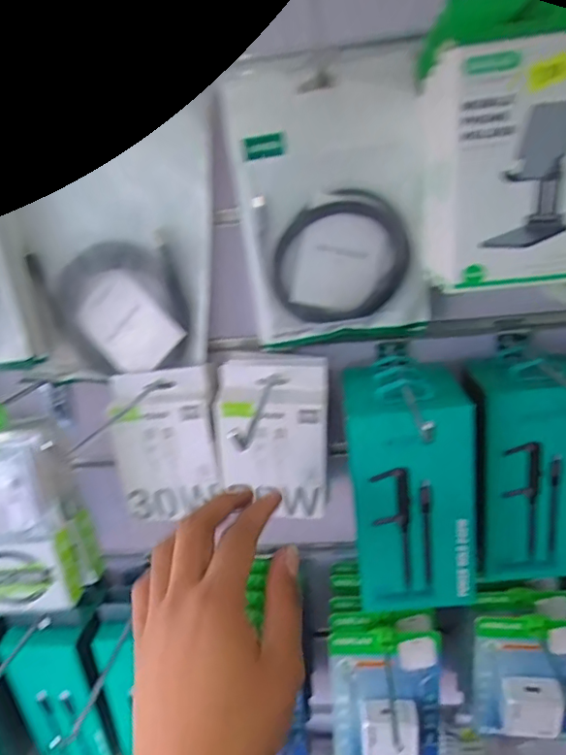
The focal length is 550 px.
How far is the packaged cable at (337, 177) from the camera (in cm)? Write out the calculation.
Edges: (329, 50), (327, 339)
Physical size ≈ 20.9 cm
Apparent size = √((329 − 327)² + (339 − 50)²) = 289 px
Depth = focal length × physical size / apparent size = 550 × 20.9 / 289 = 39.8 cm
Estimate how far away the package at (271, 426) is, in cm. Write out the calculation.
Edges: (279, 354), (279, 517)
Physical size ≈ 12.7 cm
Apparent size = 517 − 354 = 163 px
Depth = focal length × physical size / apparent size = 550 × 12.7 / 163 = 42.9 cm
